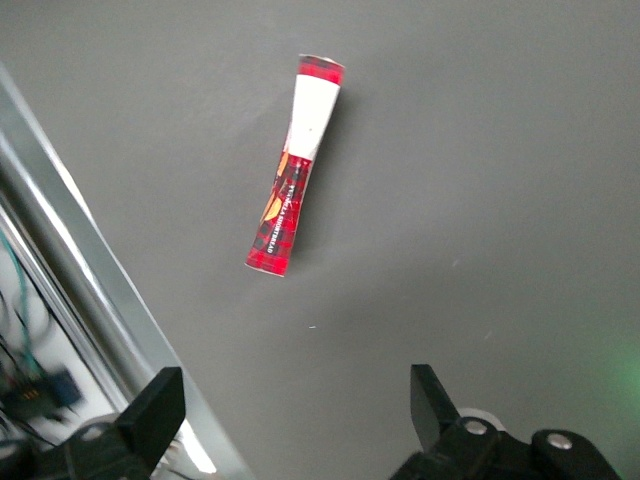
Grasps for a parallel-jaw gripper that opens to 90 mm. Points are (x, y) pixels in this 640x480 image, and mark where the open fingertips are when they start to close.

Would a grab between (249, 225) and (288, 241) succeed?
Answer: No

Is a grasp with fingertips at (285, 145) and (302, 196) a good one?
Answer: No

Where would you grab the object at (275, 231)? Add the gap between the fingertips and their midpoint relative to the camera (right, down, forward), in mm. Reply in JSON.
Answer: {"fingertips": [[268, 163], [319, 178]], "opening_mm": 53, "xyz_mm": [-28, -74, 388]}

